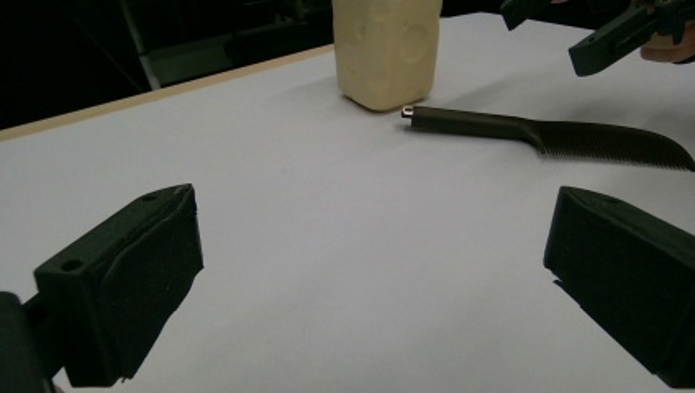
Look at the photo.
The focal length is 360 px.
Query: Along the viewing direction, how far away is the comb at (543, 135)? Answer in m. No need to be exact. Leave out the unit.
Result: 0.29
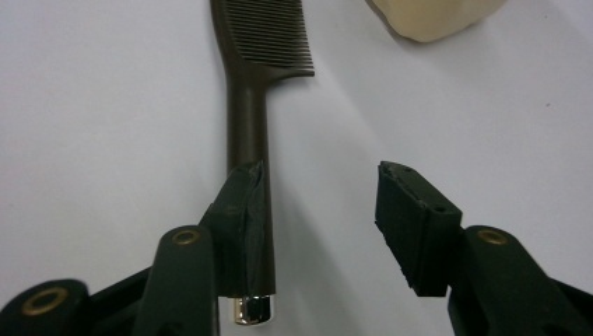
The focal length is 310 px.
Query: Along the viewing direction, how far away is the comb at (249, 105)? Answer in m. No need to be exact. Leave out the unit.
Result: 0.14
